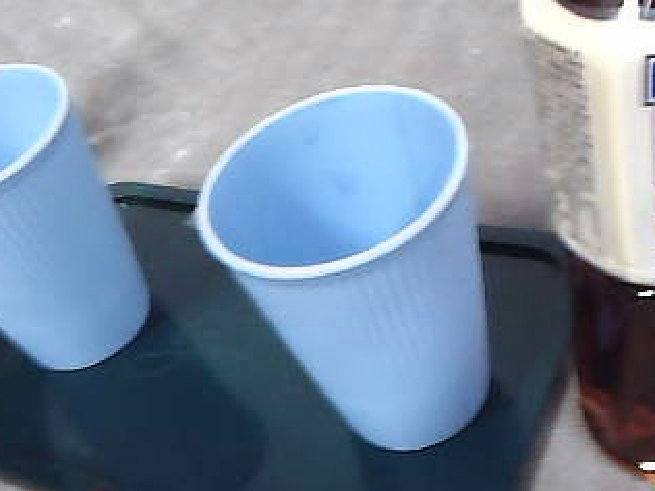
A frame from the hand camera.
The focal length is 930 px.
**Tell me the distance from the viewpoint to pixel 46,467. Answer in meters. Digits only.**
0.366

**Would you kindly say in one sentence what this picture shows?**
The picture shows two light blue cups on a dark green tray, with part of a bottle of dark brown liquid at the right edge.

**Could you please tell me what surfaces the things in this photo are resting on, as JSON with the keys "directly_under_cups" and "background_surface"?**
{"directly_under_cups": "dark green tray", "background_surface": "grey, mottled surface"}

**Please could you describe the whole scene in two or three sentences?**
Two light blue cups with ribbed sides stand on a dark green tray, and the one on the left is cut off by the edge of the photo. On the right is part of a bottle with a cream-coloured label and dark reddish-brown contents. The background is a grey, mottled surface.

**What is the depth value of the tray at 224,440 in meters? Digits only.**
0.352

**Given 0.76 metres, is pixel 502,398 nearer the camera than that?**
Yes

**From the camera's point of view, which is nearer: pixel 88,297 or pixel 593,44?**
pixel 593,44

